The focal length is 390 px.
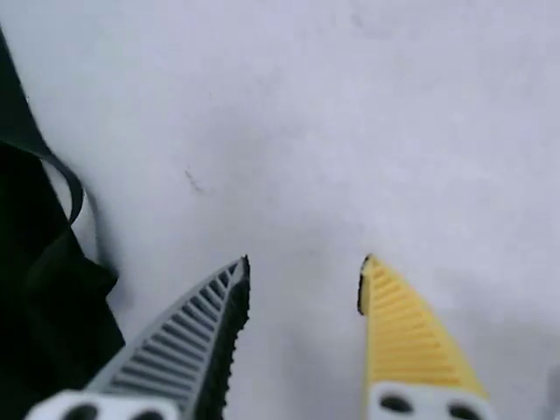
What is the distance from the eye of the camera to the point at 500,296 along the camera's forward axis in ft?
0.537

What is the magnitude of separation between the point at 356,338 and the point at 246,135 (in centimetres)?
12.2

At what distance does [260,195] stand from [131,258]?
0.132 m

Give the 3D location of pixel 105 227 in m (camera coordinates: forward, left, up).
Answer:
(0.306, 0.135, -0.014)

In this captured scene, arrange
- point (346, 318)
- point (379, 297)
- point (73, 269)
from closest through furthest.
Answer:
point (379, 297) < point (346, 318) < point (73, 269)

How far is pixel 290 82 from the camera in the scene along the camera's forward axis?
19.8 centimetres

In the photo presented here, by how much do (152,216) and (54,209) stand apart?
0.341ft

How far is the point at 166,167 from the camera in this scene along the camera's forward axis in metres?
0.258

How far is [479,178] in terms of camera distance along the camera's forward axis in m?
0.160

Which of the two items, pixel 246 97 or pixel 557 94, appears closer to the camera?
pixel 557 94

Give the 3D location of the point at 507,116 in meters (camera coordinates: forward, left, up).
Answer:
(0.151, -0.086, 0.036)

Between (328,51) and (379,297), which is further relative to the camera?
(328,51)

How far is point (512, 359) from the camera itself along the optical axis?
0.165 meters

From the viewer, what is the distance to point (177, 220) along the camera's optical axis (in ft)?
0.858

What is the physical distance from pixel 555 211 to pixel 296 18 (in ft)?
0.456

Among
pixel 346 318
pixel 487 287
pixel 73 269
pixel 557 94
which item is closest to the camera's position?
pixel 557 94

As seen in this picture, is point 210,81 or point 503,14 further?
point 210,81

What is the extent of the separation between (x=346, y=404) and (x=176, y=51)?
22.2 cm

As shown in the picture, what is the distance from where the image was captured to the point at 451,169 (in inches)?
6.51

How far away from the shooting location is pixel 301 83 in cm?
19.5

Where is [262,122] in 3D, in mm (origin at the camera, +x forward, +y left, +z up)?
(211, 10, 47)

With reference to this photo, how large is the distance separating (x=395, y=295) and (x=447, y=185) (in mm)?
79

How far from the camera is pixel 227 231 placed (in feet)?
0.781
